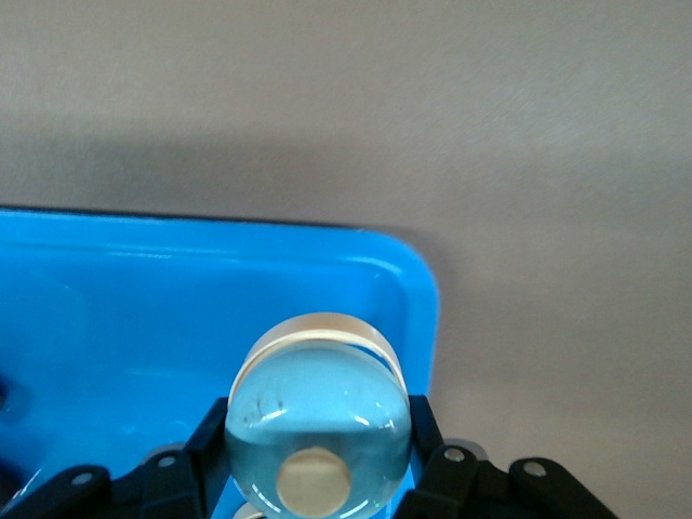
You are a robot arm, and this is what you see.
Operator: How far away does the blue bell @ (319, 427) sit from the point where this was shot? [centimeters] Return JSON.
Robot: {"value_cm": 11.5}
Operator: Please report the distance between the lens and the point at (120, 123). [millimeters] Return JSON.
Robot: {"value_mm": 204}
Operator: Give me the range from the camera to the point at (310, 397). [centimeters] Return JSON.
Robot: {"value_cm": 11.8}
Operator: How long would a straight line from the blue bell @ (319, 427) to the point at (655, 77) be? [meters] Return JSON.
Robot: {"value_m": 0.219}
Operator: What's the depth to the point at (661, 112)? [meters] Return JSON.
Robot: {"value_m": 0.201}
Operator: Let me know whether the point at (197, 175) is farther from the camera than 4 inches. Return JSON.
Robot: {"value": true}
